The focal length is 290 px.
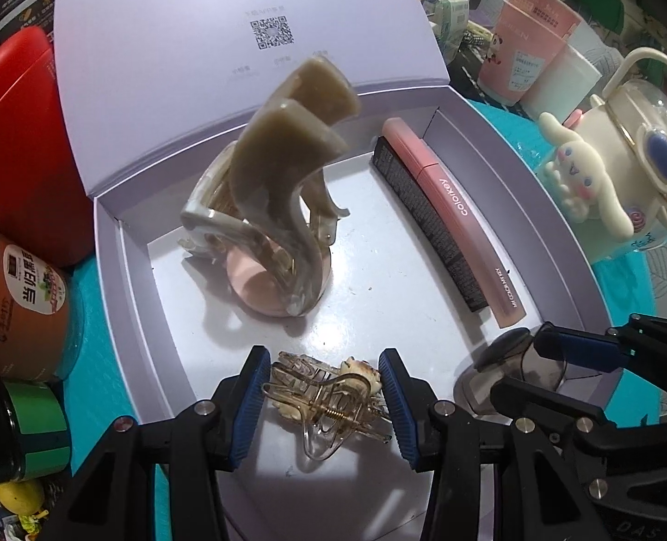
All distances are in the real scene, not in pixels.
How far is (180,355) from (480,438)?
5.47 inches

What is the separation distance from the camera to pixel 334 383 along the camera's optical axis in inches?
4.57

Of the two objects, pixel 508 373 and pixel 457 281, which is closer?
pixel 508 373

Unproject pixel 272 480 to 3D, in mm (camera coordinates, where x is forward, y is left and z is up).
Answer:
(112, 30, -105)

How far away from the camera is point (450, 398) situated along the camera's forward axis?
0.447ft

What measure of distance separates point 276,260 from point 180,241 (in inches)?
2.73

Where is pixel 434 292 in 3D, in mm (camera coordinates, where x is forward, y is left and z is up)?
(156, -58, -12)

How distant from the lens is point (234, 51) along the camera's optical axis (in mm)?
99

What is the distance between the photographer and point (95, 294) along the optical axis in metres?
0.135

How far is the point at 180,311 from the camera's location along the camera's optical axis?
136 millimetres

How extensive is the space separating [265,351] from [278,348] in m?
0.026

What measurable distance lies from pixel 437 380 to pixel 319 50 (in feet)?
0.609

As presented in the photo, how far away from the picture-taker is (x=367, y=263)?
0.517 ft

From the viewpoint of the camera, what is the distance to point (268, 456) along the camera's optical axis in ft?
0.381

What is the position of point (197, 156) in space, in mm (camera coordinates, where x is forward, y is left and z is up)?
(117, 64, 55)

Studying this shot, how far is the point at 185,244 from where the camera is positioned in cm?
13.7

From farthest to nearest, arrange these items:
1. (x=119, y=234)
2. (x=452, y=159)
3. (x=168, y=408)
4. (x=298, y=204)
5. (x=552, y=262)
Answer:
(x=452, y=159)
(x=552, y=262)
(x=119, y=234)
(x=168, y=408)
(x=298, y=204)

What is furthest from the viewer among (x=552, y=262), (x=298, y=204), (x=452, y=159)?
(x=452, y=159)

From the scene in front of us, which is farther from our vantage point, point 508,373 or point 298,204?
point 508,373

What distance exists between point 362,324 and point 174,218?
0.121 metres

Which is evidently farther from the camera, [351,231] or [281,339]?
[351,231]

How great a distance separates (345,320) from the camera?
0.477ft
